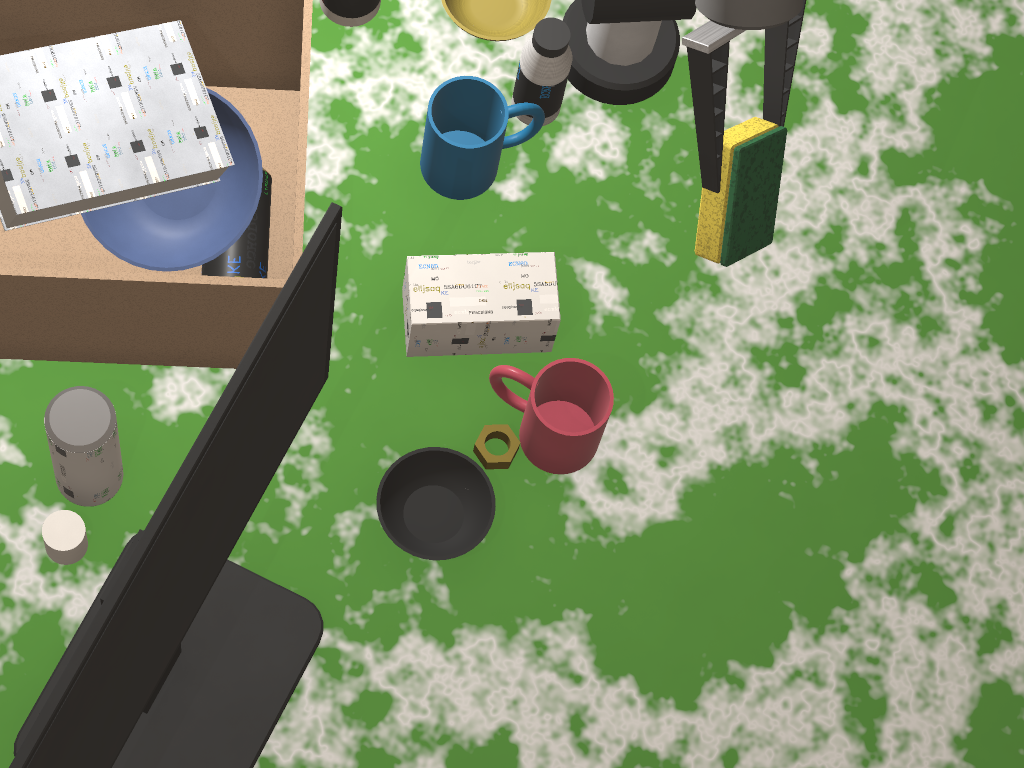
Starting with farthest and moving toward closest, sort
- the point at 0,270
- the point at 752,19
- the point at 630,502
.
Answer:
the point at 630,502 > the point at 0,270 > the point at 752,19

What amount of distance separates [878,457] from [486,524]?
33.4 cm

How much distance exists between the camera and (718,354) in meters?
2.149

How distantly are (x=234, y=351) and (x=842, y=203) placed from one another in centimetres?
53.7

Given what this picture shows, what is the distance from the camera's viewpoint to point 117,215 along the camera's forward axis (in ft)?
6.855

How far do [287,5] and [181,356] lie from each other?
0.957 feet

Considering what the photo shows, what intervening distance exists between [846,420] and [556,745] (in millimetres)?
368

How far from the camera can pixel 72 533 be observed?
6.571 feet

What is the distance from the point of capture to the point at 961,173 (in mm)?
2232

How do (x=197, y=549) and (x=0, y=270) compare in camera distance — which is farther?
(x=0, y=270)

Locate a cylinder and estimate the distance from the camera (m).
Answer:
(65, 537), 2.001 m

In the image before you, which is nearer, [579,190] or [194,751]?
[194,751]

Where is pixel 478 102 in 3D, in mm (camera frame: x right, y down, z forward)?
(-28, -232, 2144)

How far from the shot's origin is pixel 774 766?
2.027 metres

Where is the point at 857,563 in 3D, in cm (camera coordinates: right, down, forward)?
(27.8, 14.5, 209.4)

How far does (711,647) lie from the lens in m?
2.057

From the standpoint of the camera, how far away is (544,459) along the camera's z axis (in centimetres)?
207.4

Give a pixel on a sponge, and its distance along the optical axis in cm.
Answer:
(743,194), 177.2 cm

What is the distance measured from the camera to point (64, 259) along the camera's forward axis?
2120 millimetres
